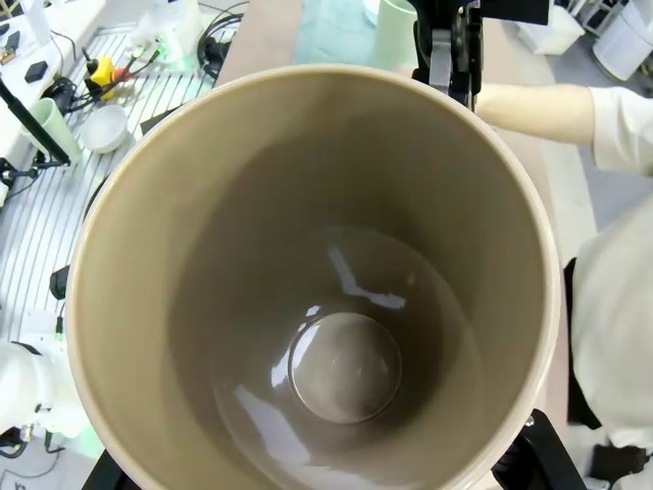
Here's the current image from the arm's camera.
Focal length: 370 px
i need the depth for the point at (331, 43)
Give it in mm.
That's 607 millimeters.
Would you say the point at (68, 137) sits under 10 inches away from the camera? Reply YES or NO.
NO
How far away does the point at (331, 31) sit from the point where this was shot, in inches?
24.3 inches.
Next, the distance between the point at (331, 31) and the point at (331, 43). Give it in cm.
About 3.8 centimeters, straight-line.
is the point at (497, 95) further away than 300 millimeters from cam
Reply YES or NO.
YES
